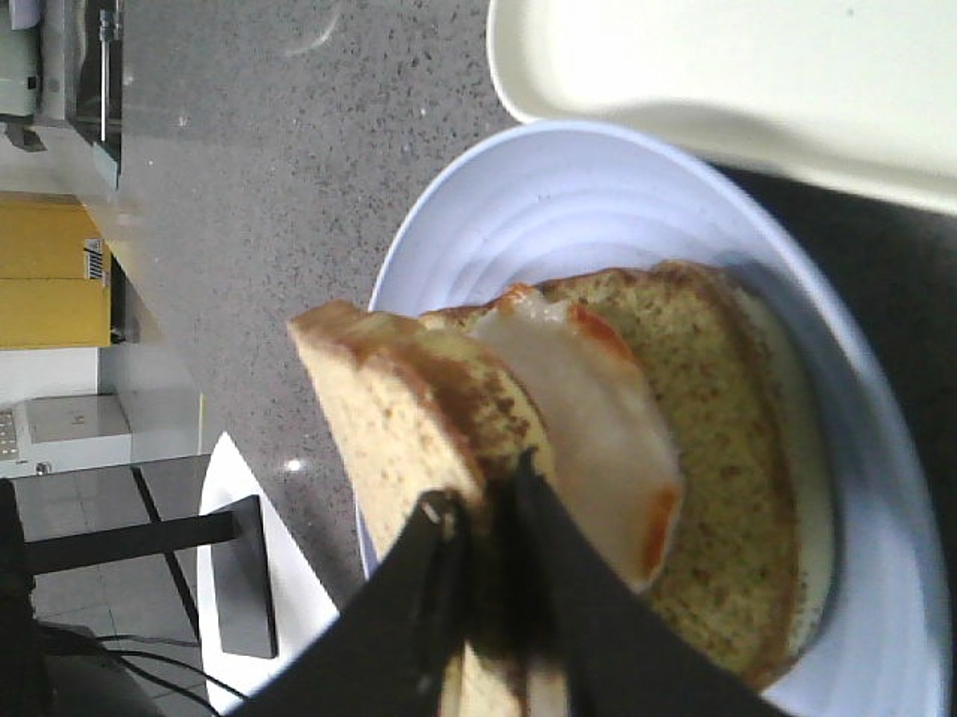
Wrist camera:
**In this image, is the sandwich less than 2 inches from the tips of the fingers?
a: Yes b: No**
b

